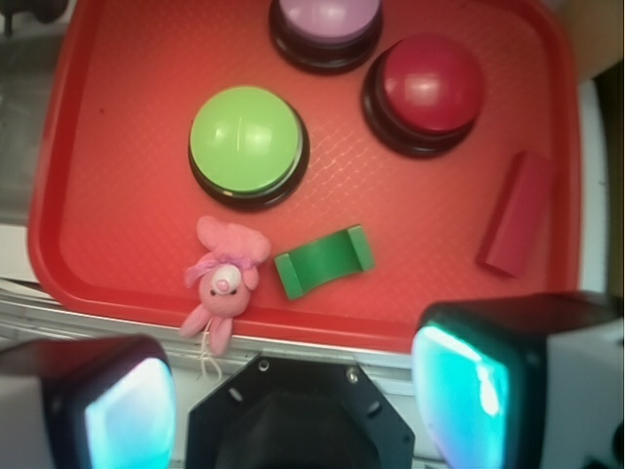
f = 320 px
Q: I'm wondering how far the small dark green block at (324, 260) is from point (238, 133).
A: 3.9 in
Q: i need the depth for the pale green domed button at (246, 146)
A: 8.0 in
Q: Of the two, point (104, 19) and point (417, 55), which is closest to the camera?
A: point (417, 55)
